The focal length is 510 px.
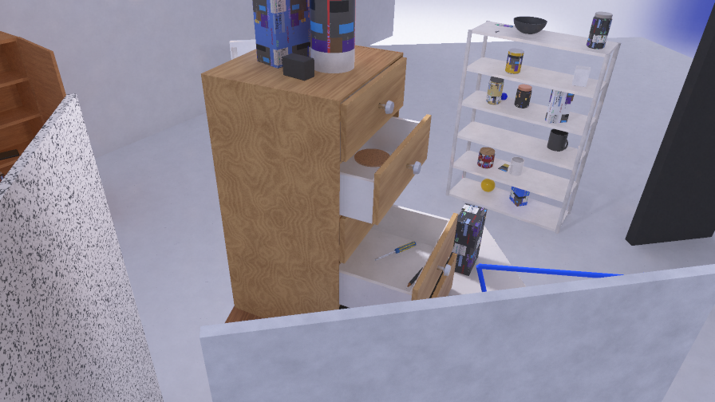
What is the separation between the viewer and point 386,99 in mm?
1074

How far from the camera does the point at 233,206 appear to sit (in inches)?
44.57

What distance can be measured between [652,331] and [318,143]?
643 mm

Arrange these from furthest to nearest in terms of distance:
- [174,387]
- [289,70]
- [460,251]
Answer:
[174,387] > [460,251] > [289,70]

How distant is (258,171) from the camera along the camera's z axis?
3.435ft

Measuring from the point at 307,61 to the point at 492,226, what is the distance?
6.717 feet

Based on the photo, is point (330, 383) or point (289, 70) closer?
point (330, 383)

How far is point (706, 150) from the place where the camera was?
2407 millimetres

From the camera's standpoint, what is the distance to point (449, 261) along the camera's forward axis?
4.282ft

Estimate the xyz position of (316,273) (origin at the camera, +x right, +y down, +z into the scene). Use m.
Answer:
(-0.090, 0.158, 1.124)

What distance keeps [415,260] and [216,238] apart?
5.267 ft

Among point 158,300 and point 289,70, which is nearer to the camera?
point 289,70

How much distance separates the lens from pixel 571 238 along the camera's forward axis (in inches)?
106.54

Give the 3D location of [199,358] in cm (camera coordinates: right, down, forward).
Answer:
(-61.2, 60.9, 199.1)

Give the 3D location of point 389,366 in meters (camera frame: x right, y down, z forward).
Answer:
(0.046, 0.242, 0.752)

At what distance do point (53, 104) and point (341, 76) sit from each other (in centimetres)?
197.2

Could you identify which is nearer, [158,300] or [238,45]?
[158,300]

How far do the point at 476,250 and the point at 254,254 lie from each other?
629 millimetres

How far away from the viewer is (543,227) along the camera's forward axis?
2.782m

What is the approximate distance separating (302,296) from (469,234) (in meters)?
0.482

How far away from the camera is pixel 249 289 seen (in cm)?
125.3

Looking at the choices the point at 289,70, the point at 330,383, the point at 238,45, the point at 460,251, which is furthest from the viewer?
the point at 238,45

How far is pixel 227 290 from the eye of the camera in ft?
7.589
